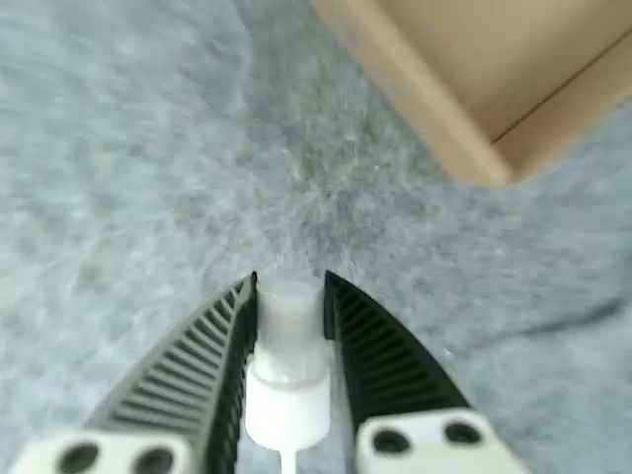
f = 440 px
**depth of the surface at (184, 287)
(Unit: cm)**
18.2 cm

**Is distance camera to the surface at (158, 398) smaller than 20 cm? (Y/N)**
Y

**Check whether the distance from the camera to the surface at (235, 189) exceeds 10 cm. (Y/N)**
Y

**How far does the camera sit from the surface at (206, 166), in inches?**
6.7 in

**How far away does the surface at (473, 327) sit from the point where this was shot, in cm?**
17.8 cm

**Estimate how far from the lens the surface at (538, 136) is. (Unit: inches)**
5.4 in

